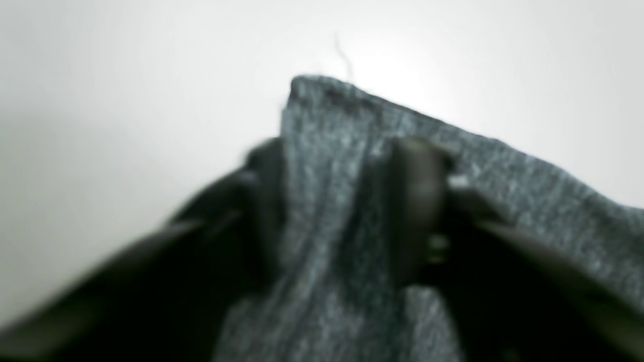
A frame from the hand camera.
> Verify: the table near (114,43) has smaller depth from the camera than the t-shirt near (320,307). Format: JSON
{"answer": false}
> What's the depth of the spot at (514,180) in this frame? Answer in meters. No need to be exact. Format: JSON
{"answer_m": 0.12}
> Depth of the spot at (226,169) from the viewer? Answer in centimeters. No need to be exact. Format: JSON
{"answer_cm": 12}
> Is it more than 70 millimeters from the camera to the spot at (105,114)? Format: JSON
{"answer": true}
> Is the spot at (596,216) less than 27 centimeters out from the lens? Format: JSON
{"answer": true}
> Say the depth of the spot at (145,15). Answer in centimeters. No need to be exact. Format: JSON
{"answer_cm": 13}
